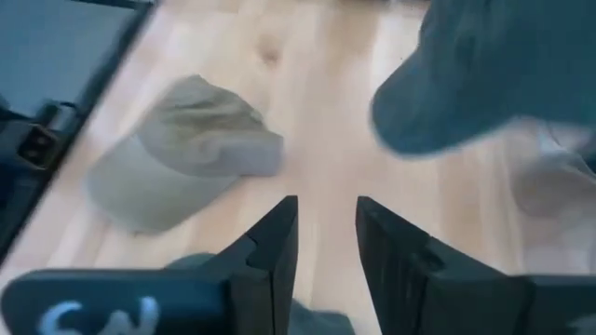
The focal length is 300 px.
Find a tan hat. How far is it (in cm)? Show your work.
Position in the image: (201, 142)
Endpoints: (127, 226), (248, 105)
Size in the image = sqrt((248 - 127)^2 + (226 - 105)^2) = 171 px
Real size ≈ 19.6 cm
Distance = focal length * real size / size in the image = 300 * 19.6 / 171 = 34.4 cm
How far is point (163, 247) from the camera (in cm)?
33.1
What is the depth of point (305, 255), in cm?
33.1
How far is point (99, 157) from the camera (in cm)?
38.1
